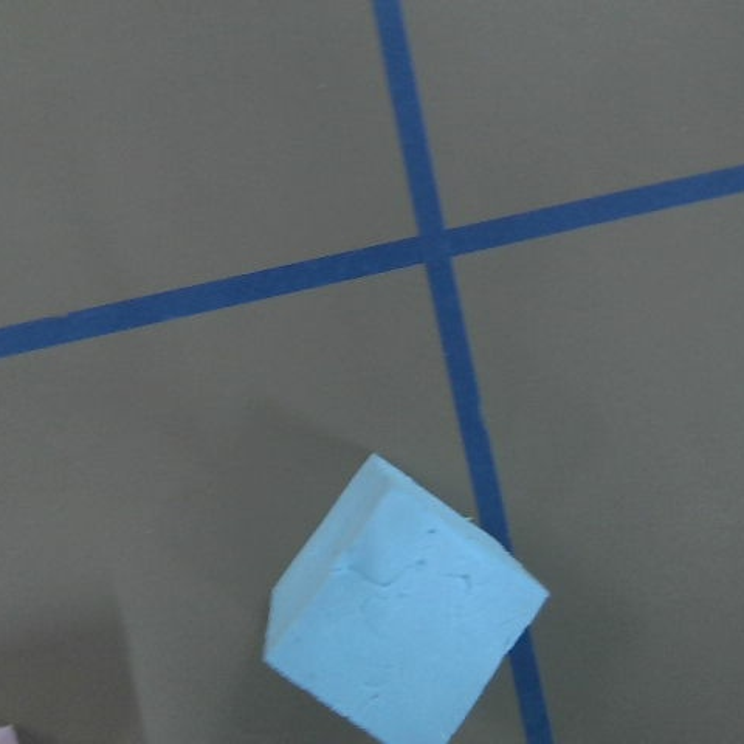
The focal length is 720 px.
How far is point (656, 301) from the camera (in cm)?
27.2
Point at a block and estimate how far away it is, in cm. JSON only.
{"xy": [402, 605], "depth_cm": 20.5}
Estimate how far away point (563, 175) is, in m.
0.266
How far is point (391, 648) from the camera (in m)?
0.205
